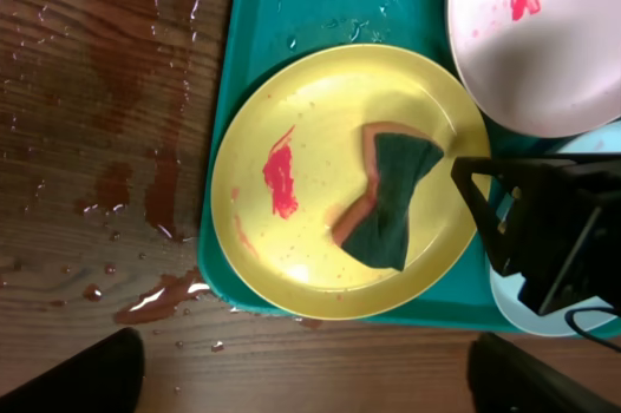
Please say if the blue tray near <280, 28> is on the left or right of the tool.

left

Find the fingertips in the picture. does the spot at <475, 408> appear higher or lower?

Lower.

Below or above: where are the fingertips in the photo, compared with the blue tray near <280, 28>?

Below.

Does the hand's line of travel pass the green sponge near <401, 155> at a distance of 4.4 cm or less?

Nope.

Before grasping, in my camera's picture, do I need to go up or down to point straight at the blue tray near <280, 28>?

up

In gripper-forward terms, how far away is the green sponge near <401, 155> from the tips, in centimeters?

15.3

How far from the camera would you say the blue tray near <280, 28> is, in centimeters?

22.0

